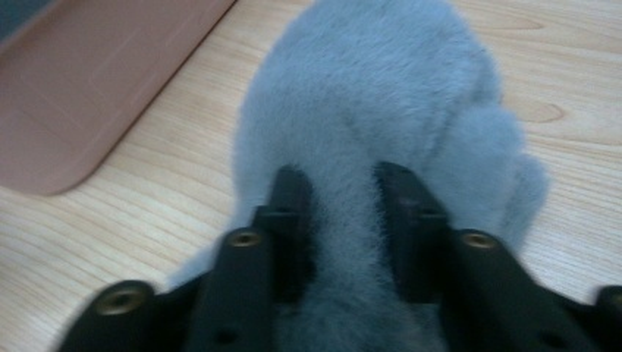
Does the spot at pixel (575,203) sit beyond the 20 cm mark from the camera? No
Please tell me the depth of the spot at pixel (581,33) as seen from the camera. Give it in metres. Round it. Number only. 0.19
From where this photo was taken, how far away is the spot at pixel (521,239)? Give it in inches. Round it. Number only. 5
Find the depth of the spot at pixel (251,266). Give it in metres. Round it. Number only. 0.06
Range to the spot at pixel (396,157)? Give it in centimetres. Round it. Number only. 11
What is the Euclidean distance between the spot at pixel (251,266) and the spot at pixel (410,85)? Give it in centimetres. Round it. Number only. 9
